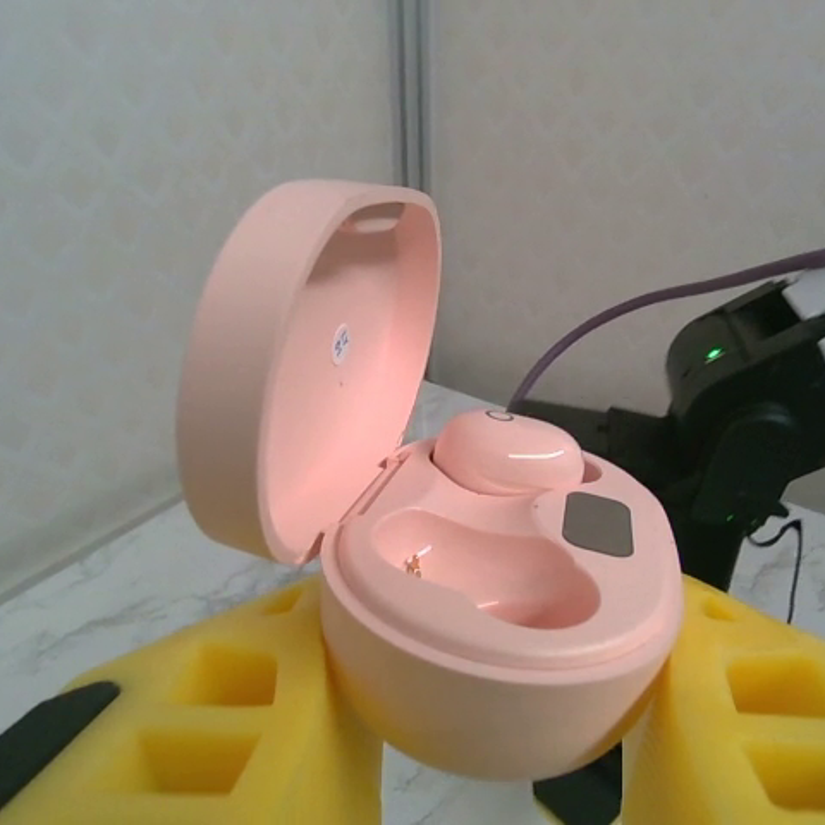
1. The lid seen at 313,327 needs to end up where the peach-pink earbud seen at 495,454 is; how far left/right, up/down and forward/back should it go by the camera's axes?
right 2.2cm / down 1.6cm / forward 0.7cm
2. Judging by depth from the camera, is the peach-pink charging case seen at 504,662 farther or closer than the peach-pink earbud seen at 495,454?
closer
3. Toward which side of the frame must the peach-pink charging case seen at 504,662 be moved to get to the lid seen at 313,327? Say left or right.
left
